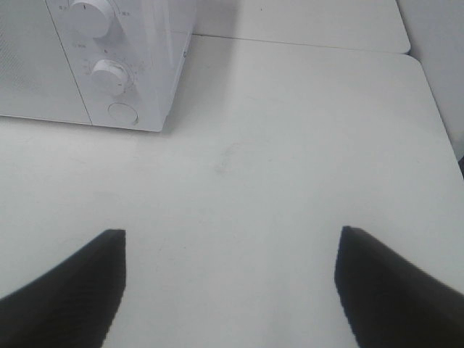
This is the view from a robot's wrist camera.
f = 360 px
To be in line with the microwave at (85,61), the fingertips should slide 15.1 cm to the left.
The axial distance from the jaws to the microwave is 30.8 cm.
